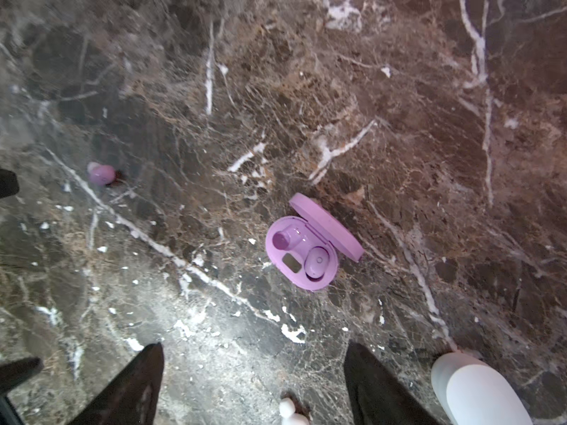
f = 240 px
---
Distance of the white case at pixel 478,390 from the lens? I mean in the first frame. 15.5cm
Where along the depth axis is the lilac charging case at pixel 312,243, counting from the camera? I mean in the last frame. 18.3cm
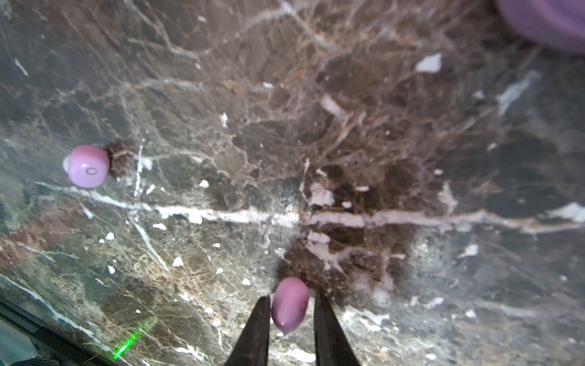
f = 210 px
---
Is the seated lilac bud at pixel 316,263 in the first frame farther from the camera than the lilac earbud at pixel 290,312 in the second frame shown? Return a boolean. true
